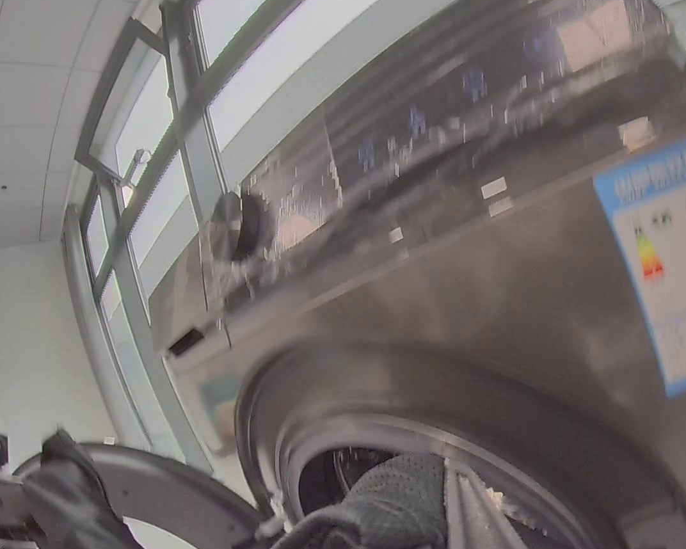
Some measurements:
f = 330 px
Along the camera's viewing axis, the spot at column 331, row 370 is 0.25 meters out.
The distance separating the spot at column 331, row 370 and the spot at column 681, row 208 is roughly 0.24 meters.
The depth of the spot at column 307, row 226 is 0.21 meters.
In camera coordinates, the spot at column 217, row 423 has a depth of 0.38 meters.
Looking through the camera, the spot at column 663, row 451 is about 0.10 meters away.
